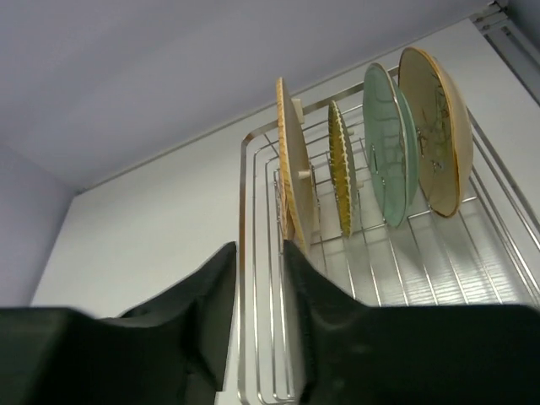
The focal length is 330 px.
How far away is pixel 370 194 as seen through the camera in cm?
50.7

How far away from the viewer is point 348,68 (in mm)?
698

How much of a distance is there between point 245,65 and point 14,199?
69.7 centimetres

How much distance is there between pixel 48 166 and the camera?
0.958m

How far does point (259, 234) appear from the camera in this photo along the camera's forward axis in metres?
0.567

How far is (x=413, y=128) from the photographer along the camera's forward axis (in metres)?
0.312

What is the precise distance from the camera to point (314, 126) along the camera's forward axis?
644 millimetres

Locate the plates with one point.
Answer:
(291,169)

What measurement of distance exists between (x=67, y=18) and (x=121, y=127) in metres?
0.270

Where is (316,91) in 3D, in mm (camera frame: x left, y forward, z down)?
(-96, 706, -240)

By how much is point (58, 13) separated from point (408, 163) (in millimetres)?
690

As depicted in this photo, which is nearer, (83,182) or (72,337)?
(72,337)

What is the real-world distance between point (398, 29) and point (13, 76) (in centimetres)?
81.7

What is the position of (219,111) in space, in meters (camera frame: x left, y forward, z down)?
(0.125, 0.805, -0.225)

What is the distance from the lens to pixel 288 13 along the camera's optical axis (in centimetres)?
61.9

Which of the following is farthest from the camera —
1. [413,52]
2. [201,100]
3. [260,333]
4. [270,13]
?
[201,100]

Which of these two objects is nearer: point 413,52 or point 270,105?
point 413,52

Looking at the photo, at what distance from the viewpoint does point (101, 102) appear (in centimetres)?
78.2
